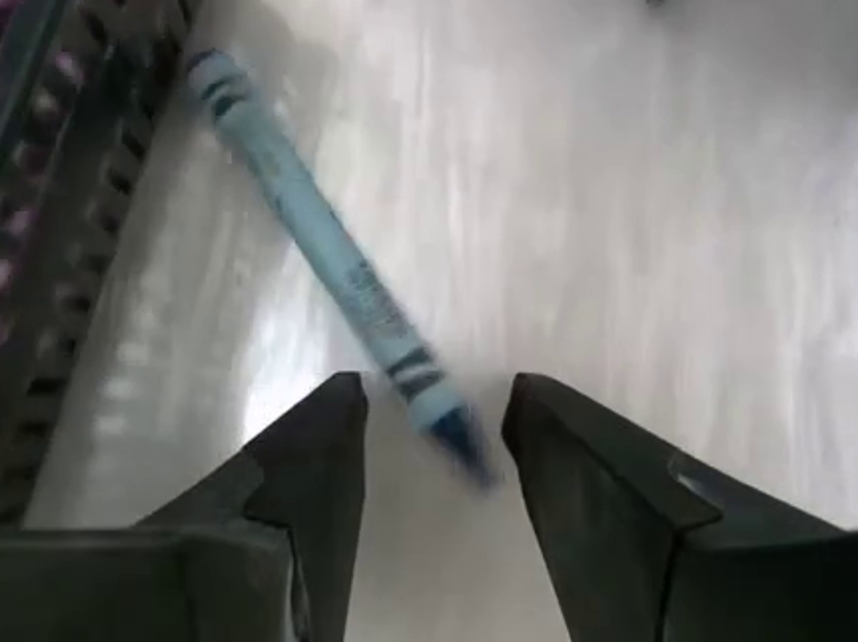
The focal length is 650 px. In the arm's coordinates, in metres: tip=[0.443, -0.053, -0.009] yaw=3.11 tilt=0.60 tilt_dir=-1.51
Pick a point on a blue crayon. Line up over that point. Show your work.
Blue crayon: at (360, 304)
Spot straight below the gripper: (440, 401)
Gap right in the image ~ -0.013 m
Gap up in the image ~ 0.016 m
Image right, in the arm's axes = (cos(yaw), sin(yaw)) = (cos(3.11), sin(3.11)) = (-1.000, 0.032)
Image up, in the arm's axes = (-sin(yaw), cos(yaw)) = (-0.032, -1.000)
Move = gap right * image right + gap up * image up = -0.013 * (-1.000, 0.032) + 0.016 * (-0.032, -1.000) = (0.012, -0.016) m
New position = tip + move = (0.443, -0.053) + (0.012, -0.016) = (0.455, -0.069) m
Distance to move = sqrt(0.012**2 + (-0.016)**2) = 0.02000 m
Lined up before moving (within 0.02 m)? 0.02000 >= 0.02, so no
